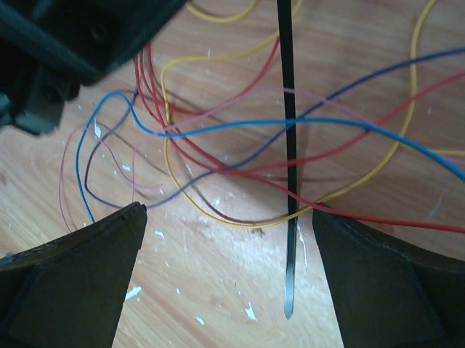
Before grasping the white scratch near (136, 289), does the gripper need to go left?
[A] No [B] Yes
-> [B] Yes
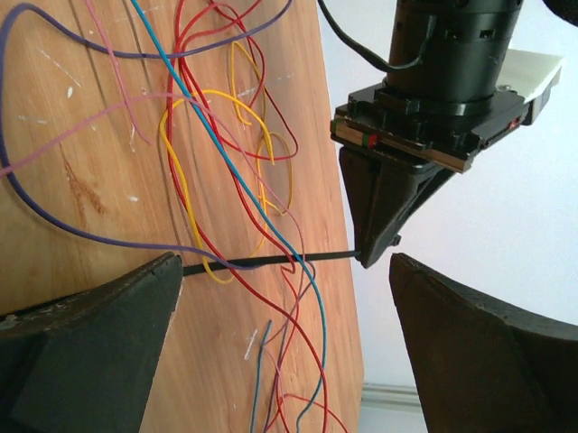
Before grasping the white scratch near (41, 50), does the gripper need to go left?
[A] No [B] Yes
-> [B] Yes
